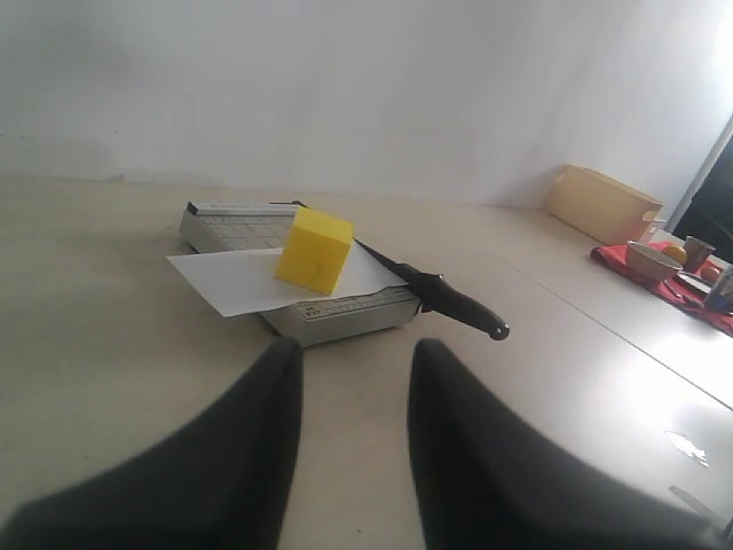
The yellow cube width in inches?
I'd put it at 2.4 inches.
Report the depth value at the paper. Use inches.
Depth: 20.3 inches.
